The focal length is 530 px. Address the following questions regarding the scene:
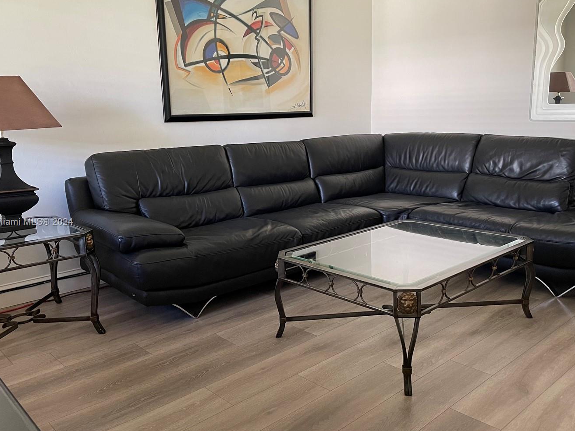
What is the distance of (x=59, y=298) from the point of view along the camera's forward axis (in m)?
3.16

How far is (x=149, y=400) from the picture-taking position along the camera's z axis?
2066mm

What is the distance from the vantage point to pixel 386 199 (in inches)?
161

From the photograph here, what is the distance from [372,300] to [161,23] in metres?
2.26

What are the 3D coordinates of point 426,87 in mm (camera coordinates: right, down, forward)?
(1212, -1119, 4646)

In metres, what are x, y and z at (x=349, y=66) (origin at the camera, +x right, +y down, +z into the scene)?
(0.56, -1.34, 4.79)

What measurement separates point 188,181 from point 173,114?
54 cm

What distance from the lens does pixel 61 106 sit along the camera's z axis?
3194mm

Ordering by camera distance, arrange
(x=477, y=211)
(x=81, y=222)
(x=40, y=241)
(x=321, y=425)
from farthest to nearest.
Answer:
1. (x=477, y=211)
2. (x=81, y=222)
3. (x=40, y=241)
4. (x=321, y=425)

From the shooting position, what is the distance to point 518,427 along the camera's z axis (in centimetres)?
184

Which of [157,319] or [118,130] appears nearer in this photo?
[157,319]

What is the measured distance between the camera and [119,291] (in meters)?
2.98

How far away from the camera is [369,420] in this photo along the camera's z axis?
190 cm

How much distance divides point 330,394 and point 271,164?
6.91ft

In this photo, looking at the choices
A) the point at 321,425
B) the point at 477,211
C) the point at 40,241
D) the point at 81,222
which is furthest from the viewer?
the point at 477,211

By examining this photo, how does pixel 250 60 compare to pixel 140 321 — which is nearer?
pixel 140 321

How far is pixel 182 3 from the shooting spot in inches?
142

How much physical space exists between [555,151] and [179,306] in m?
2.70

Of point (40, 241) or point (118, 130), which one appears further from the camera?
point (118, 130)

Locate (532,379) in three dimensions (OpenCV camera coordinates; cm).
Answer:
(100, 67, 216)

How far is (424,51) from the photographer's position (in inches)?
182

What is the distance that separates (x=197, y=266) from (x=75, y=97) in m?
1.37

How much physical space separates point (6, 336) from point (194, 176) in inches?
56.8
